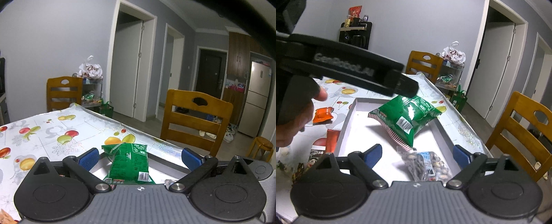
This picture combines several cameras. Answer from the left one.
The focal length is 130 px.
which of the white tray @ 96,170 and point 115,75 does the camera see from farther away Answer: Point 115,75
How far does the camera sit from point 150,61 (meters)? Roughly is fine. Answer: 2.2m
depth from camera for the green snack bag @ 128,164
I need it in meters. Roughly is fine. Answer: 0.2m
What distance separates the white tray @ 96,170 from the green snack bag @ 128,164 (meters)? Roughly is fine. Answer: 0.1m
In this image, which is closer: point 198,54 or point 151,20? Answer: Point 151,20
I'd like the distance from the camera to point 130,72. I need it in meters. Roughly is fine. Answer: 2.5m
